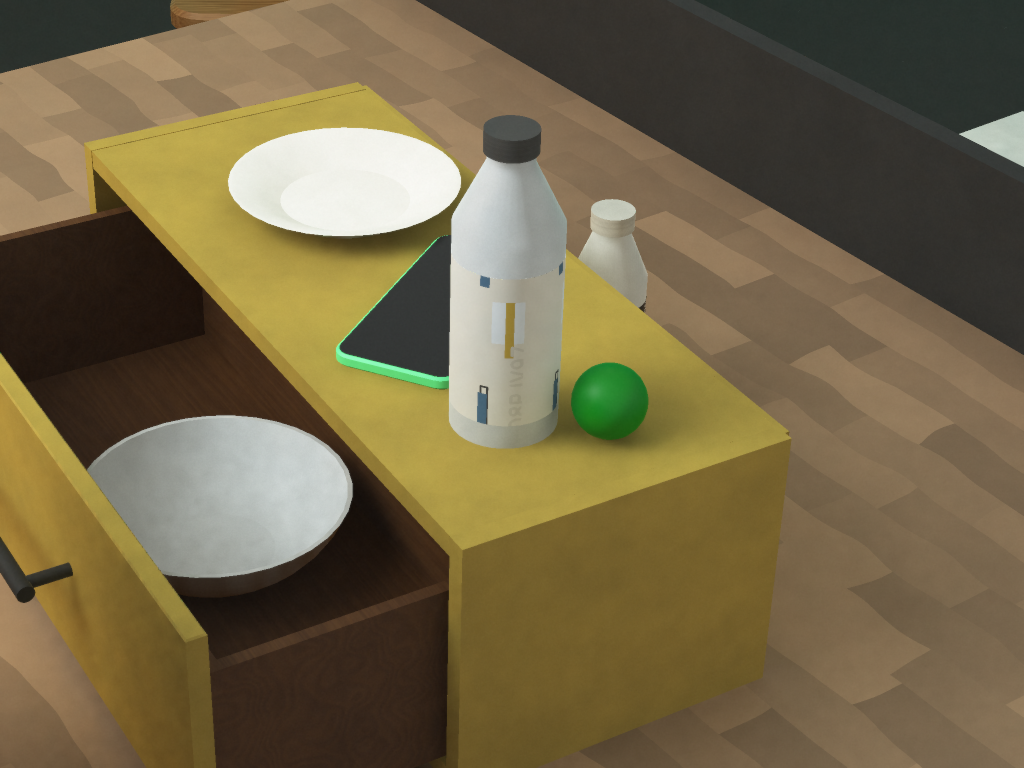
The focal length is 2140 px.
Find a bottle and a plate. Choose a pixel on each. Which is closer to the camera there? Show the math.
Bottle: at (507, 294), depth ≈ 112.4 cm
Plate: at (344, 182), depth ≈ 142.6 cm
Comparison: 112.4 < 142.6
Closer: bottle
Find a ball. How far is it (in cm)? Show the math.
Pixel: (609, 401)
Edge pixels: (597, 437), (621, 364)
Apparent span = sqrt((621 - 597)^2 + (437 - 364)^2) = 77 px
Real span ≈ 4.2 cm
Distance from the camera = focal length * real span / apparent span = 2140 * 4.2 / 77 = 116.7 cm
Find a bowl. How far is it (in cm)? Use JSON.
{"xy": [226, 500], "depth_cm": 138.6}
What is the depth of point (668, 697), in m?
1.25
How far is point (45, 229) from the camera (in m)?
1.46
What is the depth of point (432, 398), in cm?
121.8
